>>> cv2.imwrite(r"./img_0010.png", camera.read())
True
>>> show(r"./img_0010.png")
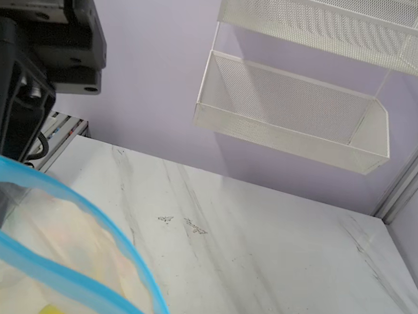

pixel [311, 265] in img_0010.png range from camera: 572 millimeters
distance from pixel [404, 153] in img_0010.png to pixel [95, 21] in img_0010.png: 737 millimeters
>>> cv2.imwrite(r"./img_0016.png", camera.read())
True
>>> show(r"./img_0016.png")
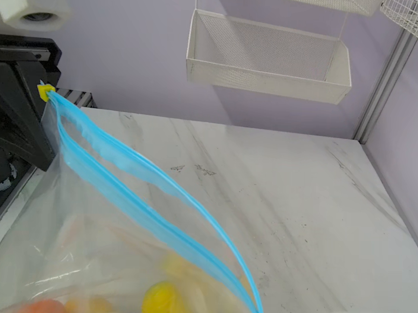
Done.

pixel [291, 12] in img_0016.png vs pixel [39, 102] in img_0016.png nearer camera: pixel [39, 102] in img_0016.png
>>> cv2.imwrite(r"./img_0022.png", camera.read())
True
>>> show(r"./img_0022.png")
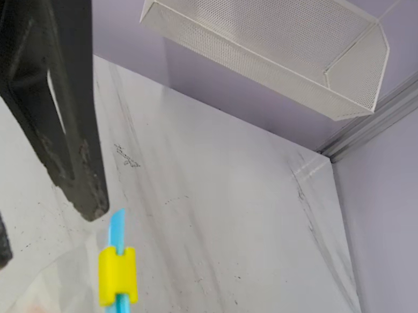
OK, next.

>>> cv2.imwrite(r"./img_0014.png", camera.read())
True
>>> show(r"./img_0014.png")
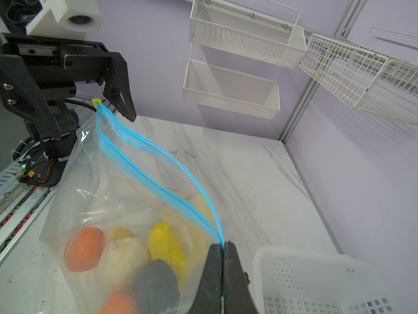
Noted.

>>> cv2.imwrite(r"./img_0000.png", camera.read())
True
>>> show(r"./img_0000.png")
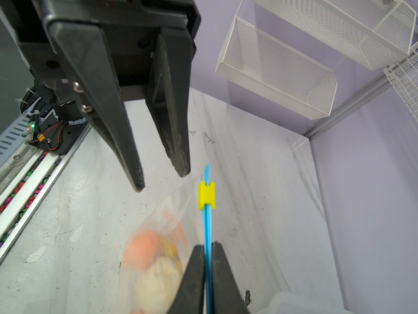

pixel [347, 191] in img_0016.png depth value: 591 millimeters
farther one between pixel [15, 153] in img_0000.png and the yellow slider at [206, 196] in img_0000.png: pixel [15, 153] in img_0000.png
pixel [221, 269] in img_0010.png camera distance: 509 millimeters
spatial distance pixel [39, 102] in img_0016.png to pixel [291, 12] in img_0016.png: 536 millimeters
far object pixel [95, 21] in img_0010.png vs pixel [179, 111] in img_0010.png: pixel [179, 111] in img_0010.png
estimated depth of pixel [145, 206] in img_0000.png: 385 millimeters
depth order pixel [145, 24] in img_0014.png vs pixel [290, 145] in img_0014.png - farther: pixel [290, 145] in img_0014.png
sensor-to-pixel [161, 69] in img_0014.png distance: 646 millimeters
